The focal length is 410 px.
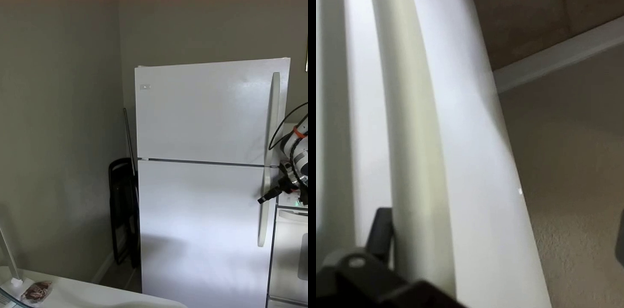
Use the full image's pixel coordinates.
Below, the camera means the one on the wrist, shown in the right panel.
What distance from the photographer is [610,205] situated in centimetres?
111.6

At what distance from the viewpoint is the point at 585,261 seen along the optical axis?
106.7 centimetres

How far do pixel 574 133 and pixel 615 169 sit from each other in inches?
6.44

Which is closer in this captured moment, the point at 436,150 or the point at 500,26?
the point at 436,150

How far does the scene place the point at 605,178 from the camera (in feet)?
3.787

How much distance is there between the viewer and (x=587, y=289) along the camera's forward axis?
1.034 metres

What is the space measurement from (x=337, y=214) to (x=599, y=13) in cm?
126.0

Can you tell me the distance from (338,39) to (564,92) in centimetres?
116.2

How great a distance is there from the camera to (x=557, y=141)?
1.262 metres

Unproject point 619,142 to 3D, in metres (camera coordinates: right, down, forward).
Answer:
(0.411, -0.032, 1.189)

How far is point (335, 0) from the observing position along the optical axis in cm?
24.3

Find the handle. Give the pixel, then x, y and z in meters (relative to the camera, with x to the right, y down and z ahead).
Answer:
(420, 192), at (-0.016, 0.013, 0.135)

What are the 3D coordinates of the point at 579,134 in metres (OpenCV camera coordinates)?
(0.318, -0.055, 1.245)

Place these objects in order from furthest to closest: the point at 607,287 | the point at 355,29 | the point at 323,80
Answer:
1. the point at 607,287
2. the point at 355,29
3. the point at 323,80

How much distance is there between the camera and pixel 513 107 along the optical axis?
137.1cm

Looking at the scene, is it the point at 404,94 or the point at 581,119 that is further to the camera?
the point at 581,119

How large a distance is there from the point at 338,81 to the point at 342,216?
0.078 m

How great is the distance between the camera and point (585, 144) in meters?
1.222
